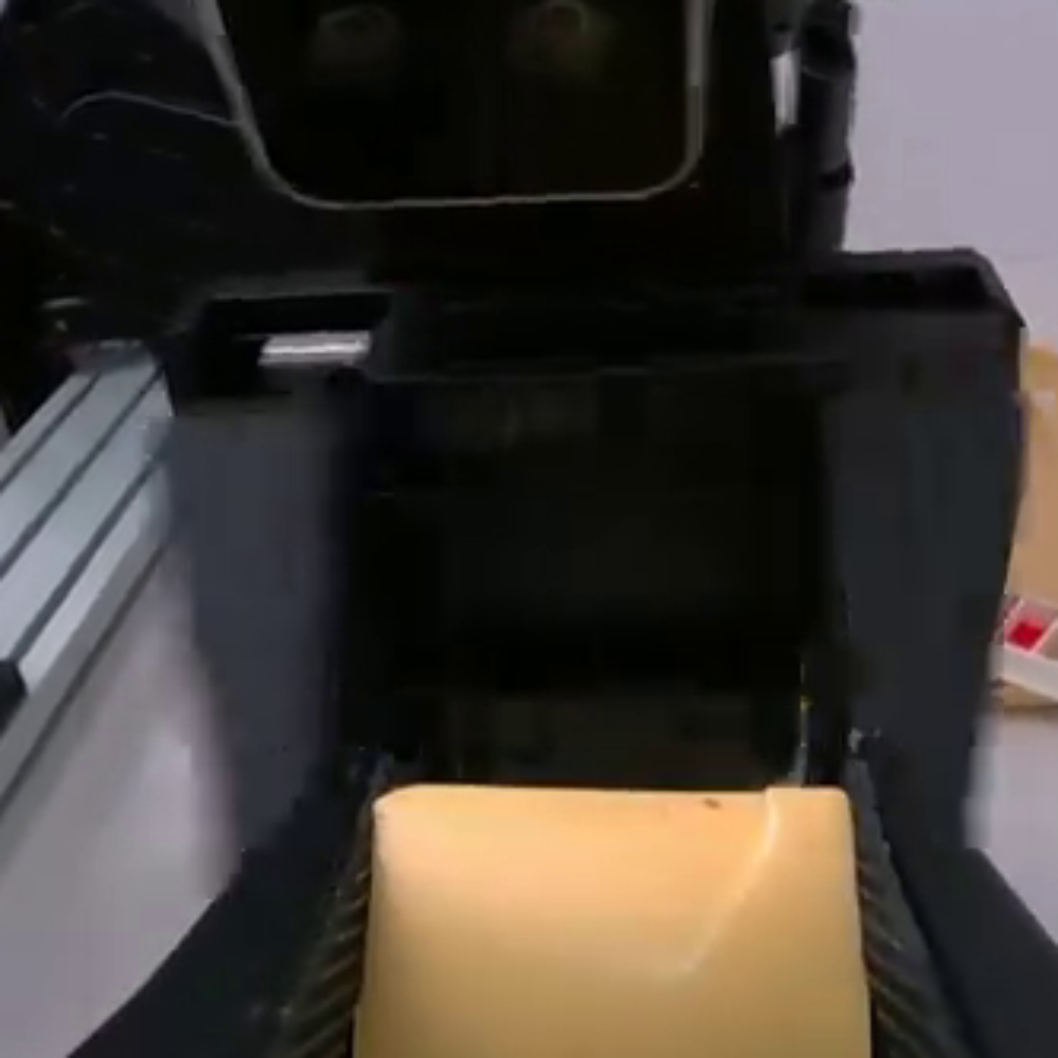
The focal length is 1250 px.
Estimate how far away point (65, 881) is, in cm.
45.8
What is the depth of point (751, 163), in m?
0.134
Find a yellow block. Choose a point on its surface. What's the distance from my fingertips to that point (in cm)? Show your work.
Where the fingertips would meet: at (610, 812), depth ≈ 9.5 cm
Yellow block: at (592, 945), depth ≈ 7.3 cm
Forward = object depth - fingertip depth = 7.3 - 9.5 = -2.2 cm
Right of the fingertips ≈ -0.1 cm
Down from the fingertips ≈ 0.0 cm
Distance = √(forward² + right² + down²) = √((-2.2)² + (-0.1)² + 0.0²) = 2.2 cm
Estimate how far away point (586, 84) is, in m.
0.110
